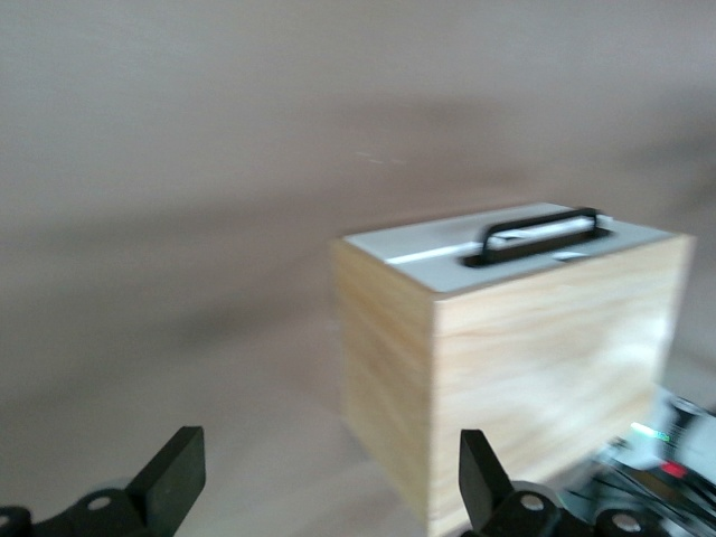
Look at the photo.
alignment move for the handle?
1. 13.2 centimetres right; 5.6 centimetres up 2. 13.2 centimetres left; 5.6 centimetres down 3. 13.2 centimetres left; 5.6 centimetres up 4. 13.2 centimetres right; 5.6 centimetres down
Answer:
1. 13.2 centimetres right; 5.6 centimetres up
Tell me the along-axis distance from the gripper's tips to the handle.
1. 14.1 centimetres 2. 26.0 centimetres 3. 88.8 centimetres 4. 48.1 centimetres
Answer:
2. 26.0 centimetres
